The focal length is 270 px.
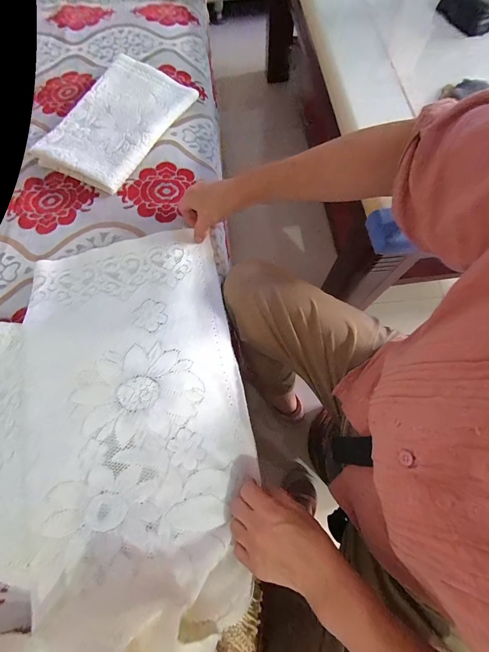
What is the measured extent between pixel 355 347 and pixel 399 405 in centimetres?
20.0

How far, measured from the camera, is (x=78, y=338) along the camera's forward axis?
39.8 centimetres

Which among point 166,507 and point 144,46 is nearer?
point 166,507

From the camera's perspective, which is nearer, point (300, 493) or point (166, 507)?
point (166, 507)

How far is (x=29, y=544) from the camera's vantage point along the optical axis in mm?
318

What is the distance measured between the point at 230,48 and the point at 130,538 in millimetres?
1981

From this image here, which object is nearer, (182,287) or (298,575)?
(298,575)

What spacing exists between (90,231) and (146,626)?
0.555 metres

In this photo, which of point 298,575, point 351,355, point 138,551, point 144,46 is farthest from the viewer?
point 144,46

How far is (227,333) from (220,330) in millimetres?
13

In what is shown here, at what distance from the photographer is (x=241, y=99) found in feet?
4.314

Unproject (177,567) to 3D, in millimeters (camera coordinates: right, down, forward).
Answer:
(-79, 285, 320)

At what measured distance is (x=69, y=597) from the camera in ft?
0.995

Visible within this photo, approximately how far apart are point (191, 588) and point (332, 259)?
3.311 ft

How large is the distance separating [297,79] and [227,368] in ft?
3.574

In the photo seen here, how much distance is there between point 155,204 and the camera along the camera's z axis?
512mm

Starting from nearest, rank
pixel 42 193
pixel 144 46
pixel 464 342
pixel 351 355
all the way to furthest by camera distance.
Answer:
1. pixel 464 342
2. pixel 351 355
3. pixel 42 193
4. pixel 144 46

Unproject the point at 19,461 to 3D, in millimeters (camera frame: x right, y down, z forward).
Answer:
(-288, 174, 347)

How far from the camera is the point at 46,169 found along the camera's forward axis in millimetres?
545

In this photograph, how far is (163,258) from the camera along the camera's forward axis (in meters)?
0.467

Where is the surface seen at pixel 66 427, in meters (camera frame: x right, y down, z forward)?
(-0.234, 0.134, 0.358)

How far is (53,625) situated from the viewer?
28.7 centimetres

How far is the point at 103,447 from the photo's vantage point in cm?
36.2
